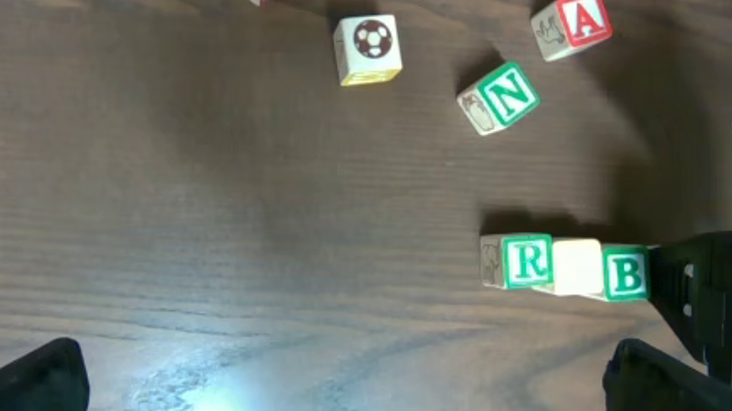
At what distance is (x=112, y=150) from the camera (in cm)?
29.1

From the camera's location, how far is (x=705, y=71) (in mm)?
372

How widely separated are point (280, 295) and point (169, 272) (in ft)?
0.204

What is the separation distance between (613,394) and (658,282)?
0.253 m

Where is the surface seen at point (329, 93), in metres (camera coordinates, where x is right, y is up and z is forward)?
(-0.022, 0.066, 0.317)

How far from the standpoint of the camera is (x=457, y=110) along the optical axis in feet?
1.094

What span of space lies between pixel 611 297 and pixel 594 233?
0.048 meters

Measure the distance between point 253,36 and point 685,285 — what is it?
0.888 ft

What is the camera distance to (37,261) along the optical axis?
0.281m

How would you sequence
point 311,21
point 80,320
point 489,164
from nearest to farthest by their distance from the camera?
1. point 80,320
2. point 311,21
3. point 489,164

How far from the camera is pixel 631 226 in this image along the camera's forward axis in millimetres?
357

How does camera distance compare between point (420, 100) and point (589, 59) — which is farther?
point (589, 59)

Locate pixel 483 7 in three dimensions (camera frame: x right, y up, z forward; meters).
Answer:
(0.073, 0.124, 0.339)

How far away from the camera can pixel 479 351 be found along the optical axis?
1.092 ft

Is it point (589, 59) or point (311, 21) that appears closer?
point (311, 21)

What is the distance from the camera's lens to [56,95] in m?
0.285

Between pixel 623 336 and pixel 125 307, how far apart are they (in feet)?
0.979

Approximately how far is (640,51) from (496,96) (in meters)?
0.128

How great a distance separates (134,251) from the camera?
292 millimetres

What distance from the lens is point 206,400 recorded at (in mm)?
299

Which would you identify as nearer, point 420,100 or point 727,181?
point 420,100

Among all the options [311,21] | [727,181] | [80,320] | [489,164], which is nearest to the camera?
[80,320]

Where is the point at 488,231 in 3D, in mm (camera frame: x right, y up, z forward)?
(73, -15, 336)
